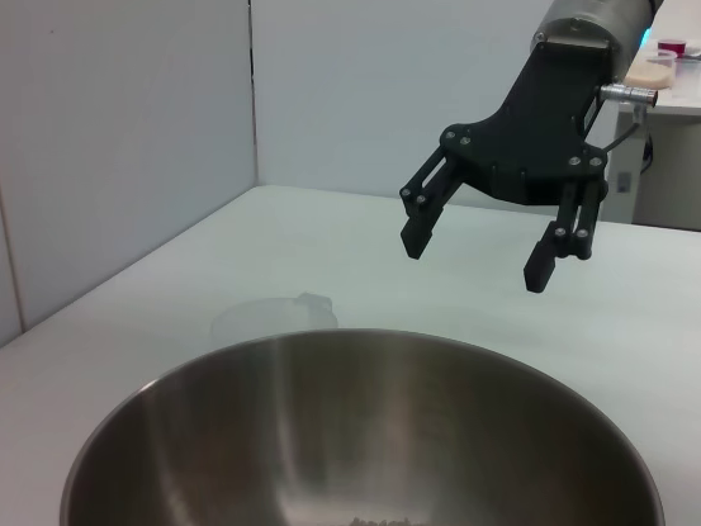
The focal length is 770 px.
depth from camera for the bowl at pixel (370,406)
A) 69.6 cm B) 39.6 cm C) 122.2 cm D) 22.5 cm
B) 39.6 cm

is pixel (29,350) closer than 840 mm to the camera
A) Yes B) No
A) Yes

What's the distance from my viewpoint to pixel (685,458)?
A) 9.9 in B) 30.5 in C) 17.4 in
C) 17.4 in

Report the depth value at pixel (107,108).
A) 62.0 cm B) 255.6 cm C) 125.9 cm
A) 62.0 cm

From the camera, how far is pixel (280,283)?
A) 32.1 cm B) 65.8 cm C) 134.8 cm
B) 65.8 cm

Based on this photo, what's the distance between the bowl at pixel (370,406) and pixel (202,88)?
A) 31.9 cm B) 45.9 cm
B) 45.9 cm

